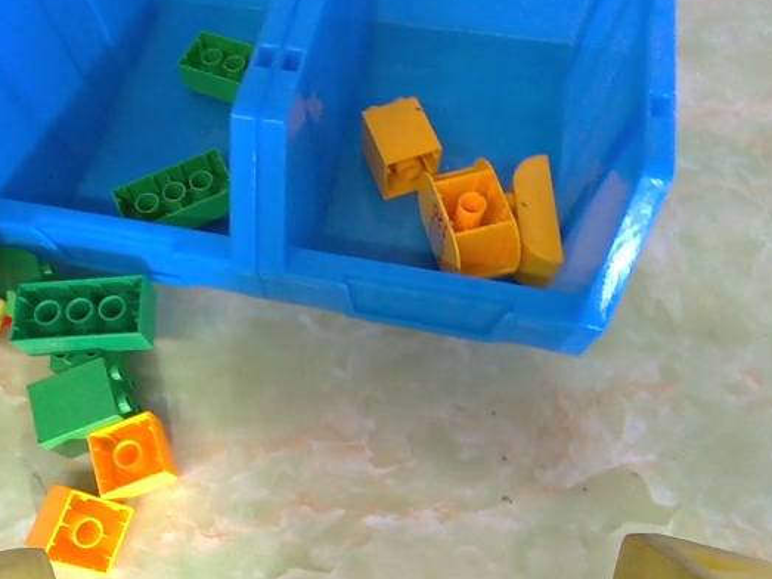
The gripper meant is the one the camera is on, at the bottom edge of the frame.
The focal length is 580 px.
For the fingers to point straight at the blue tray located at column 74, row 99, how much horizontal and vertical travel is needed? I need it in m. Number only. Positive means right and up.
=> (-0.146, +0.063)
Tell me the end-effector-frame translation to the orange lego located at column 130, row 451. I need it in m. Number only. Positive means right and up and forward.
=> (-0.093, -0.087, +0.156)
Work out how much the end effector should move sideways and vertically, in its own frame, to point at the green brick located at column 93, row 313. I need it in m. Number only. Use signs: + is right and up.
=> (-0.111, -0.029)
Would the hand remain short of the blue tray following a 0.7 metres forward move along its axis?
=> No.
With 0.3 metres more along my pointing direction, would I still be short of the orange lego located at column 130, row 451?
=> No.
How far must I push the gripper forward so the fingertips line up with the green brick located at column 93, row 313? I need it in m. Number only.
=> 0.185
